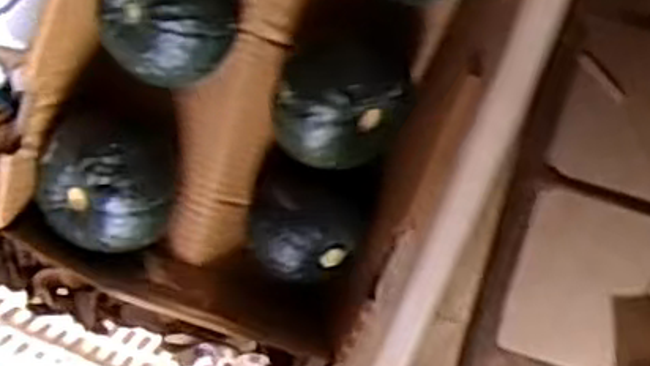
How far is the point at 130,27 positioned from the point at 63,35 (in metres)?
0.048

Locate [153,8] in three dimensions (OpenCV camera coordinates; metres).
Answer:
(-0.106, -0.108, 0.656)

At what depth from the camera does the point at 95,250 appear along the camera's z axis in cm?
70.8

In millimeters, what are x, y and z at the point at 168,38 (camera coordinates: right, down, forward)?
(-98, -90, 660)

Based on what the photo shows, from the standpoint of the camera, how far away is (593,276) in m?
0.886

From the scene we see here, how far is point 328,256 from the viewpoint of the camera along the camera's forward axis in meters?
0.714

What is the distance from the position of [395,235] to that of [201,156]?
5.67 inches

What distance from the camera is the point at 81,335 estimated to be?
0.804m

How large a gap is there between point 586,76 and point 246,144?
30.5 cm

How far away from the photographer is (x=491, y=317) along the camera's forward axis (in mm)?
741

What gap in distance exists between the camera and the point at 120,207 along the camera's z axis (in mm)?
690

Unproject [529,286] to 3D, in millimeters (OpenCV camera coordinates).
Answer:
(169, 85, 880)

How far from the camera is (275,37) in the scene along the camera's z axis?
711mm

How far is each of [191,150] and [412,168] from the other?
0.497 ft

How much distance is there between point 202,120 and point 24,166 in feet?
0.395

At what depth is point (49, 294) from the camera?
32.04 inches

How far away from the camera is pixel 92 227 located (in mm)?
706

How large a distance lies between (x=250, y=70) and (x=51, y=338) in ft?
0.820
